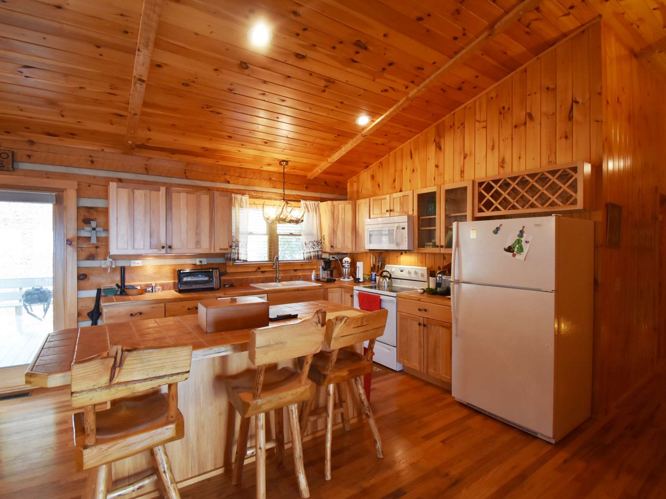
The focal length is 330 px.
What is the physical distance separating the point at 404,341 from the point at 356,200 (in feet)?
7.39

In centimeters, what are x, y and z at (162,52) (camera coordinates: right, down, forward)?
(-128, -148, 241)

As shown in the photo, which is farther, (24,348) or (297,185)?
(297,185)

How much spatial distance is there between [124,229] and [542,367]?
3939 mm

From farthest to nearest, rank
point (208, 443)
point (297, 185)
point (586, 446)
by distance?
point (297, 185)
point (586, 446)
point (208, 443)

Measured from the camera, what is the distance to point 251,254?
4.53 meters

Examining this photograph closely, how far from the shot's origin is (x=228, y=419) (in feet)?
6.57

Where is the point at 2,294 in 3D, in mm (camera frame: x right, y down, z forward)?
(-3267, 440, 3100)

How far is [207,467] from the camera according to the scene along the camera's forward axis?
6.44ft

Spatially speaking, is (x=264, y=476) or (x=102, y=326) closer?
(x=264, y=476)

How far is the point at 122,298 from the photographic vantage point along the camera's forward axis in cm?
324

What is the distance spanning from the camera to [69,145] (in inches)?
129

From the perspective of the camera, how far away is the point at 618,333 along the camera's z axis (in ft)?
10.0

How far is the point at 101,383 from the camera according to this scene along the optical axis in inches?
45.9

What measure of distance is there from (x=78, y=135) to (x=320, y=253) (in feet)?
10.5

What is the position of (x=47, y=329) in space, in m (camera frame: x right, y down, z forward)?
(-2.95, 0.83, 3.27)

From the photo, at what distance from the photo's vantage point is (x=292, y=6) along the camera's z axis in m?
2.29

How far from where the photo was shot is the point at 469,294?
112 inches

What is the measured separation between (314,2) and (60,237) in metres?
3.28

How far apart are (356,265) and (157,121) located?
3.18m

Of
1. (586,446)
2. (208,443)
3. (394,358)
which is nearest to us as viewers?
(208,443)

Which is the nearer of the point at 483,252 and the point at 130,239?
the point at 483,252

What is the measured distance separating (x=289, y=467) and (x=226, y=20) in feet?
10.1
